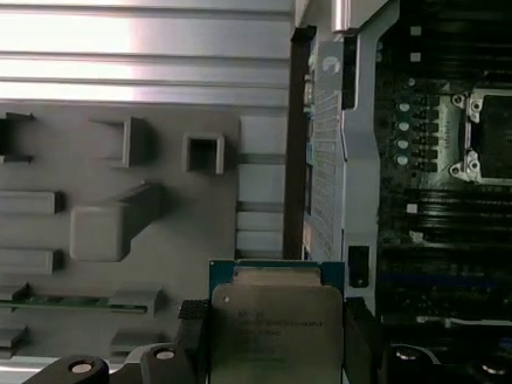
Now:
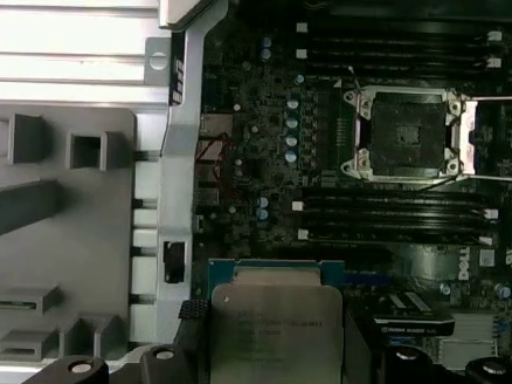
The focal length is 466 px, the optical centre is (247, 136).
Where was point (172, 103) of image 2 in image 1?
[344, 108]
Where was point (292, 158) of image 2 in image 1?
[404, 161]
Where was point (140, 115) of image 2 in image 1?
[244, 117]
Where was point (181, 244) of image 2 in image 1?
[365, 248]
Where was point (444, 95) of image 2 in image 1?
out of view
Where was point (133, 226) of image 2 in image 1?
[237, 229]
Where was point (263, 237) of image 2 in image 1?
hidden
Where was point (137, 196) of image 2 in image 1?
[241, 198]
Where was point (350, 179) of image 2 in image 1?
[458, 182]
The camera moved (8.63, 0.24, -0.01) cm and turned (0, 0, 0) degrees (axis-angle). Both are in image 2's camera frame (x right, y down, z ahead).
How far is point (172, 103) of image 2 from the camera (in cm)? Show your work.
Match in image 1: (344, 108)
Lens distortion: small
Without the rotation = (344, 108) rotated by (0, 0, 0) degrees = (344, 108)
Parallax in x = 344 − 172 = 172 px
Pixels from centre = 344 − 247 = 97 px
Depth = (focal length × move right − pixels from centre × move ahead) ÷ parallax = (466 × 8.63 − 97 × (-0.01)) ÷ 172 = (4021.58 − (-0.97)) ÷ 172 = 4022.55 ÷ 172 = 23.4 cm
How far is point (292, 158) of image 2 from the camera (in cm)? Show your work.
Match in image 1: (404, 161)
Lens distortion: small
Without the rotation = (404, 161) rotated by (0, 0, 0) degrees = (404, 161)
Parallax in x = 404 − 292 = 112 px
Pixels from centre = 404 − 247 = 157 px
Depth = (focal length × move right − pixels from centre × move ahead) ÷ parallax = (466 × 8.63 − 157 × (-0.01)) ÷ 112 = (4021.58 − (-1.57)) ÷ 112 = 4023.15 ÷ 112 = 35.9 cm
